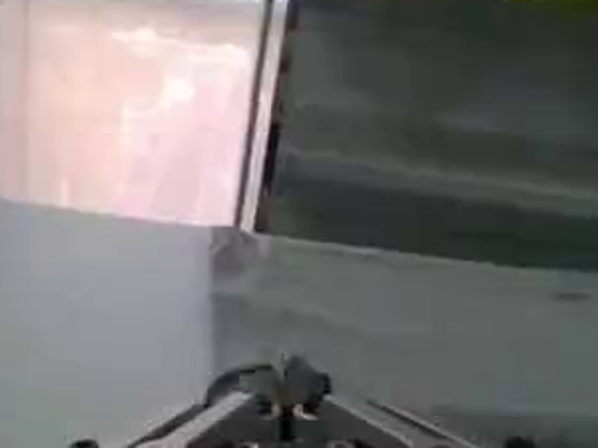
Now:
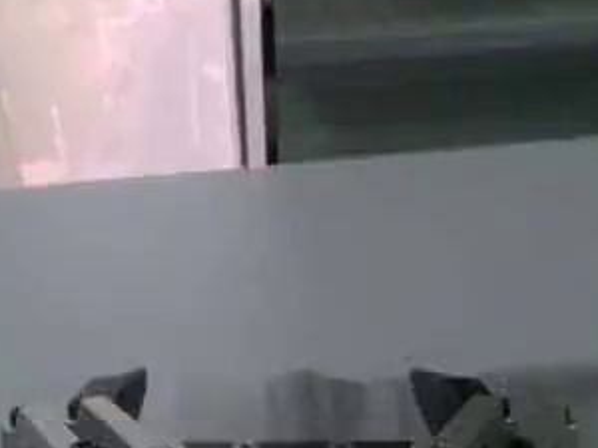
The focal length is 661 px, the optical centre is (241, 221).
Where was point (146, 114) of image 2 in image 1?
[151, 197]
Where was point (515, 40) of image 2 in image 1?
[484, 195]
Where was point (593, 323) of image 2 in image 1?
[455, 377]
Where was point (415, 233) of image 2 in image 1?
[344, 298]
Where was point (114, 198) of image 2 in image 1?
[119, 229]
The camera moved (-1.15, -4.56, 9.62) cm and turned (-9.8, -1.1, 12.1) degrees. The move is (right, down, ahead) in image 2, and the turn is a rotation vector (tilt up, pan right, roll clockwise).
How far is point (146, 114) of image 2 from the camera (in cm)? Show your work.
Same point in image 1: (151, 197)
Lens distortion: small
With the camera's turn undone = (151, 197) rotated by (9.8, 1.1, -12.1) degrees = (147, 102)
Shift in y = 102 - 114 = -12 px
Pixels from centre = 102 - 221 = -119 px
Depth = (focal length * move down - pixels from centre * move ahead) / shift = (661 * (-4.56) - (-119) * 9.62) / (-12) = (-3014.16 - (-1144.78)) / (-12) = -1869.38 / (-12) = 155.8 cm
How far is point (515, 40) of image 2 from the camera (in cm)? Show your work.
Same point in image 1: (484, 195)
Lens distortion: small
With the camera's turn undone = (484, 195) rotated by (9.8, 1.1, -12.1) degrees = (482, 26)
Shift in x = 482 - 515 = -33 px
Pixels from centre = 482 - 241 = 241 px
Depth = (focal length * move right - pixels from centre * move ahead) / shift = (661 * (-1.15) - 241 * 9.62) / (-33) = (-760.15 - 2318.42) / (-33) = -3078.57 / (-33) = 93.3 cm
